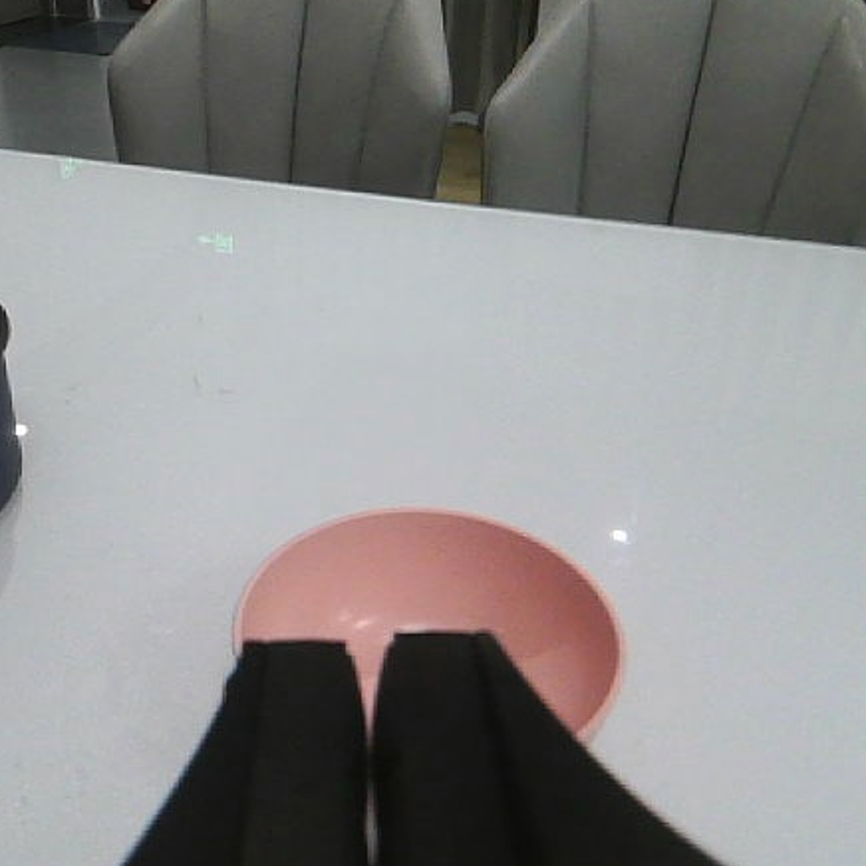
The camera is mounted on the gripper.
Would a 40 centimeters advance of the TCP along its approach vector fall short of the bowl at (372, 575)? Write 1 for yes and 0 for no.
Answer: 0
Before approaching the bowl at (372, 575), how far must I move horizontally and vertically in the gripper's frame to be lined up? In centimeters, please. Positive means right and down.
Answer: (+0.6, +11.9)
